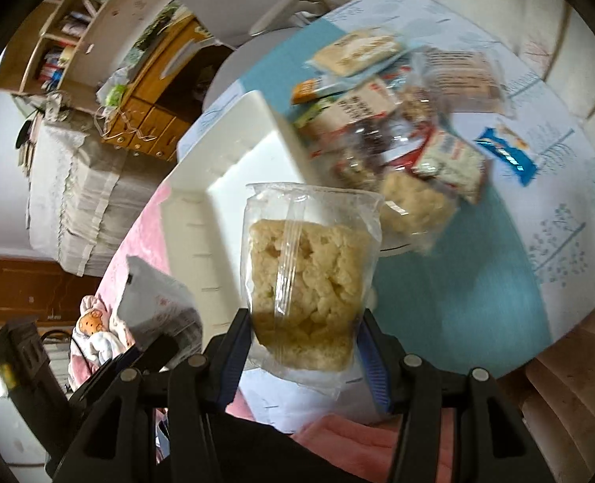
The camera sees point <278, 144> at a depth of 347 millimetres.
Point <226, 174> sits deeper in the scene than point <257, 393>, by 73 millimetres.
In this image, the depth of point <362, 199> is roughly 101 millimetres.
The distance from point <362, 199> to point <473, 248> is 189 millimetres.
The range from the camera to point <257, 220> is 115 millimetres.
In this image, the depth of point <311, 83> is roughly 307 millimetres.
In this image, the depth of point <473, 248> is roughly 206 millimetres.
